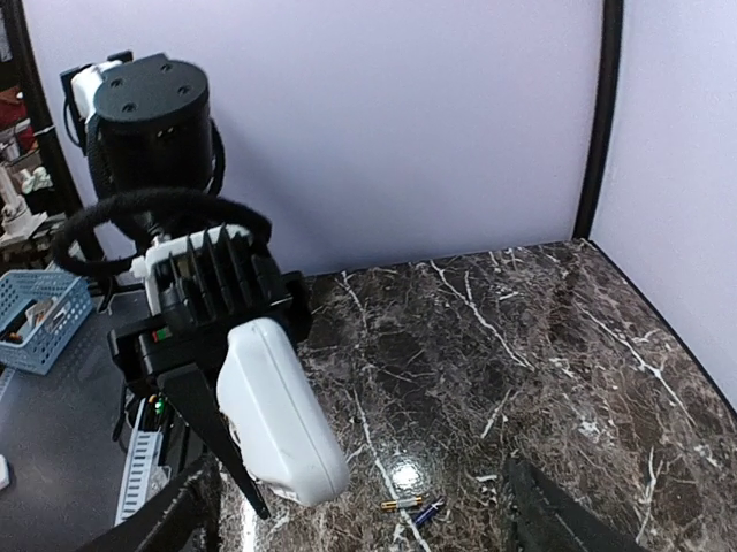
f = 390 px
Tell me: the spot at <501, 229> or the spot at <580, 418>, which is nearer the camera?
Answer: the spot at <580, 418>
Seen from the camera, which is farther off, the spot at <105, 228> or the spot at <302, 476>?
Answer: the spot at <105, 228>
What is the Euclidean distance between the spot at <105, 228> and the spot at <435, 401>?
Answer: 654 mm
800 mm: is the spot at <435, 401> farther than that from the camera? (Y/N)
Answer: N
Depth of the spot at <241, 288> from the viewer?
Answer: 101 mm
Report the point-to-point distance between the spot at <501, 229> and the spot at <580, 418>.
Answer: 442 mm
